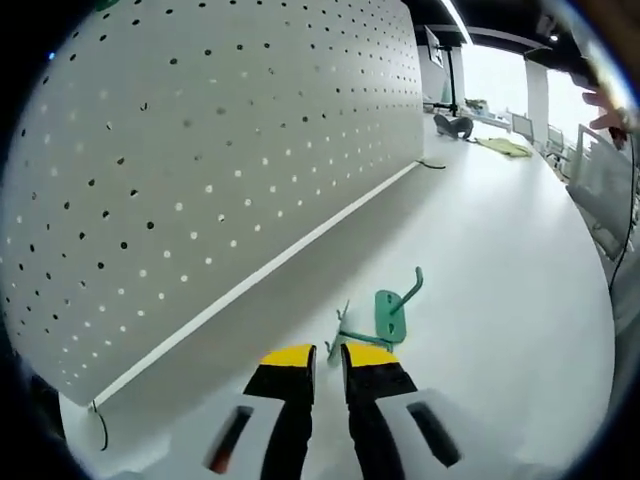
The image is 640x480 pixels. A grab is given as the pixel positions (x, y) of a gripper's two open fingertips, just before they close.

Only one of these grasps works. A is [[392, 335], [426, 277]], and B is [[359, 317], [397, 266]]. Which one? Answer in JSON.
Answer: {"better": "A", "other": "slips"}

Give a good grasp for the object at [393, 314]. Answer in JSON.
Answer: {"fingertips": [[359, 286], [422, 327]]}

